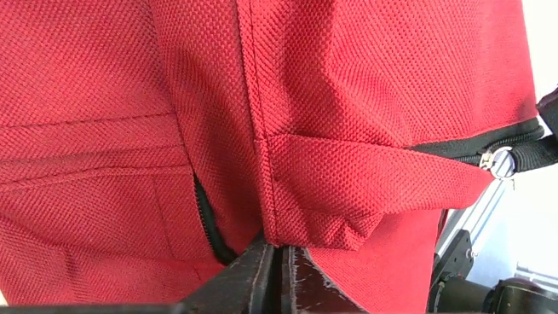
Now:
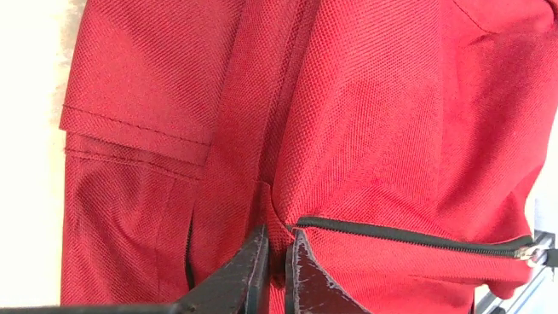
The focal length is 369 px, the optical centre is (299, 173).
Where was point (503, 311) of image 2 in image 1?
[468, 233]
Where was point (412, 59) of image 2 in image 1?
out of view
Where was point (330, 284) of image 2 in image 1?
on the gripper
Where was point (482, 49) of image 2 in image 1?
out of view
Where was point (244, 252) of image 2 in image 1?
on the gripper
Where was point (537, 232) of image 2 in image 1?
hidden
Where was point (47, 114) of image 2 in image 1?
out of view
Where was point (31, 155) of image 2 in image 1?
out of view
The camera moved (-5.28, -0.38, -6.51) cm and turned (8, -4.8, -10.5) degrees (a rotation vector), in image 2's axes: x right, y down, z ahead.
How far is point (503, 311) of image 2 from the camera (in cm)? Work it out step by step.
In image 1: (468, 233)
Lens distortion: small
With the camera's turn undone = (468, 233) rotated by (-8, 4.8, 10.5) degrees = (495, 327)
Shift in y = 327 − 311 = 16 px
Pixels from centre = 327 − 173 = 154 px
Depth = (focal length × move down − pixels from centre × move ahead) ÷ shift = (369 × (-0.38) − 154 × (-6.51)) ÷ 16 = (-140.22 − (-1002.54)) ÷ 16 = 862.32 ÷ 16 = 53.9 cm
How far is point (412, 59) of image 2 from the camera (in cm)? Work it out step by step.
In image 1: out of view, so can't triangulate
Depth ≈ 16.4 cm
